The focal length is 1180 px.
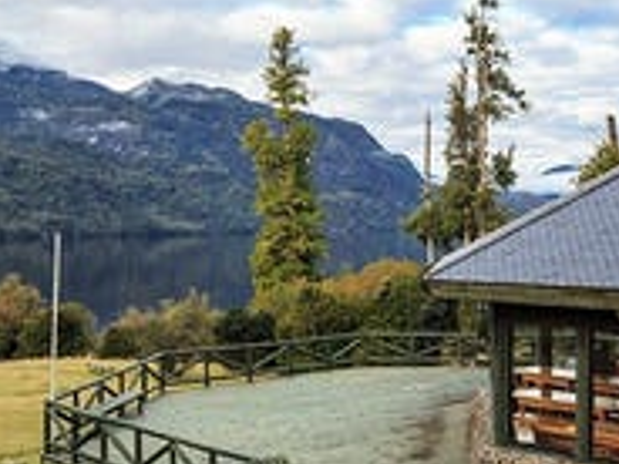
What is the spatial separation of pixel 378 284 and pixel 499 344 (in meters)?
31.3

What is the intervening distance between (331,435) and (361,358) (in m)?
11.2

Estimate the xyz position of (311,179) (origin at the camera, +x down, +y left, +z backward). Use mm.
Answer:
(-1886, -178, -43915)

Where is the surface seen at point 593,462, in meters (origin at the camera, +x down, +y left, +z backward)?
(3.10, -3.82, -15.33)

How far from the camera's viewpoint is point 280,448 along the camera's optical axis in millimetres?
19968

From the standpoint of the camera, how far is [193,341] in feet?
154

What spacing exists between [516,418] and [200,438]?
258 inches

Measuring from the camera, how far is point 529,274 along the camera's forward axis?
15.6m

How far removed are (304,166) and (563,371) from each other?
27190mm

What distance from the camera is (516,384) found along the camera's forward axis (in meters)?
16.9

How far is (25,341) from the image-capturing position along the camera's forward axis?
5191 cm

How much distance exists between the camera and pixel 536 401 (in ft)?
53.6

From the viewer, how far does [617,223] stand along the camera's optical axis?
1627 cm

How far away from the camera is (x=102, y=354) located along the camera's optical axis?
4817cm

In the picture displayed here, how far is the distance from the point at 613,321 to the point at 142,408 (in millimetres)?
12284

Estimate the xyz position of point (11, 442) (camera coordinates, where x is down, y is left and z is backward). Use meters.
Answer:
(5.11, 7.06, -29.37)

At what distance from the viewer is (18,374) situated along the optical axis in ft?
140
